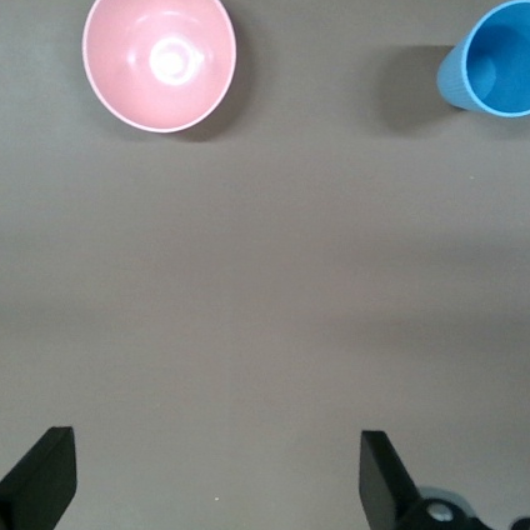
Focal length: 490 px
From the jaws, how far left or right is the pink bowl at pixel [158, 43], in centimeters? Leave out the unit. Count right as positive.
-8.0
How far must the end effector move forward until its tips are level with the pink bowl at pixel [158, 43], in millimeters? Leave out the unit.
334
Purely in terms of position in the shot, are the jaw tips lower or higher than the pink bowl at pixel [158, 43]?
lower
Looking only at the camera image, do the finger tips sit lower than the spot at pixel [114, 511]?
no
